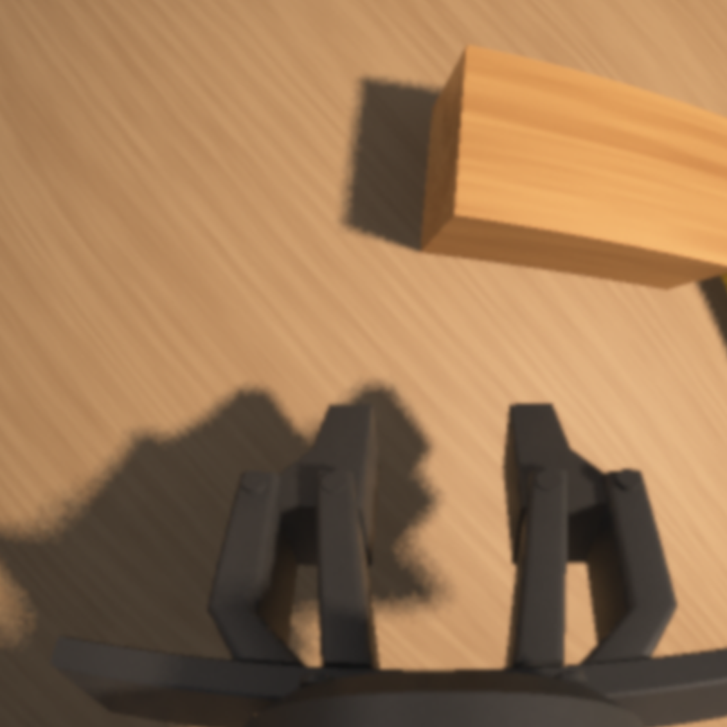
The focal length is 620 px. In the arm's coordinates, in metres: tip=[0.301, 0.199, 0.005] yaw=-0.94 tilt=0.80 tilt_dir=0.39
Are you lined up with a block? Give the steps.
Block: pixel (579, 176)
Where the gripper would land if it went straight down: (411, 431)
Gap right in the picture ≈ 0.034 m
Gap up in the picture ≈ 0.062 m
Picture right, in the arm's axes = (cos(yaw), sin(yaw)) = (cos(-0.94), sin(-0.94)) = (0.590, -0.808)
Picture up, in the arm's axes = (-sin(yaw), cos(yaw)) = (0.808, 0.590)
Move = gap right × picture right + gap up × picture up = 0.034 × (0.590, -0.808) + 0.062 × (0.808, 0.590) = (0.070, 0.009) m
Goal = tip + move = (0.301, 0.199) + (0.070, 0.009) = (0.371, 0.208) m
Length of the move = √(0.070² + 0.009²) = 0.071 m
Lined up (within 0.02 m)? 0.071 ≥ 0.02, so no
